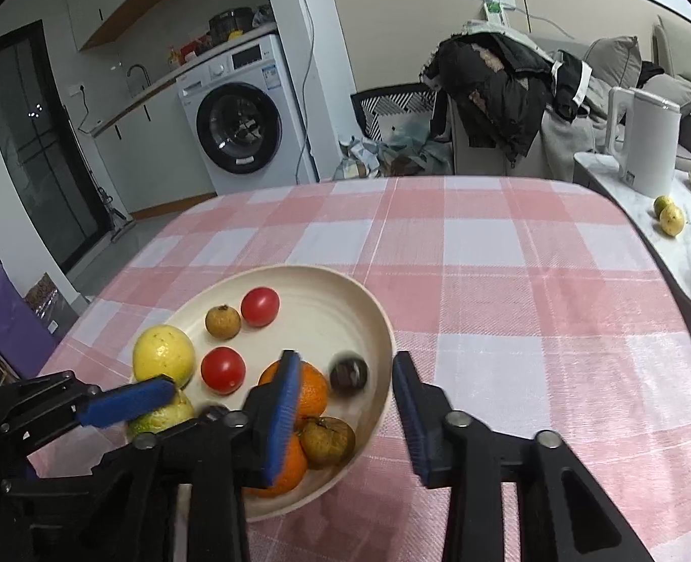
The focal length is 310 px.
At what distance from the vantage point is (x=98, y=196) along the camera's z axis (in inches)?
73.37

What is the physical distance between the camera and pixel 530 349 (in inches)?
7.04

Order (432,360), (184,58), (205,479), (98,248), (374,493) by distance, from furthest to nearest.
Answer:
1. (98,248)
2. (184,58)
3. (432,360)
4. (374,493)
5. (205,479)

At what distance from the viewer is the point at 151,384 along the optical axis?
0.470ft

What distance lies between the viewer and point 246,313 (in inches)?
9.25

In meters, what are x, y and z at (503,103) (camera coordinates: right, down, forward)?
(0.497, -0.558, 0.760)

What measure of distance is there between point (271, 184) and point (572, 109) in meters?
1.46

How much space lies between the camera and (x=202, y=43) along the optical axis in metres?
1.28

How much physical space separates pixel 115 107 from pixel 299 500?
9.231 ft

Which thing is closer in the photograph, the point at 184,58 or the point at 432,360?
the point at 432,360

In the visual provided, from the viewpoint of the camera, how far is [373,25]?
4.431 ft

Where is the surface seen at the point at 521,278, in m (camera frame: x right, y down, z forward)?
(0.147, -0.002, 0.228)

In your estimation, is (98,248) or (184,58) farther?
(98,248)

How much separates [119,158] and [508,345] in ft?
8.55

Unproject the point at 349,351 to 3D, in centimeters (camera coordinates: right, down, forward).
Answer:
(0.2, 4.8, 20.8)

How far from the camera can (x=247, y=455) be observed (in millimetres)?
70

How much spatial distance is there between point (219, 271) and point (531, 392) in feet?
1.07

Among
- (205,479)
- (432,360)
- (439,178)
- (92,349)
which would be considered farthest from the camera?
(439,178)

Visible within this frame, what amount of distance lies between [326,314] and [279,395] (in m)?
0.14

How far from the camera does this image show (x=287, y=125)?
4.327 feet

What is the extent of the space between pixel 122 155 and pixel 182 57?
34.21 inches

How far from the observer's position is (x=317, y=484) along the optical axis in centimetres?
13.2

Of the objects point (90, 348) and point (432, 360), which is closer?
point (432, 360)
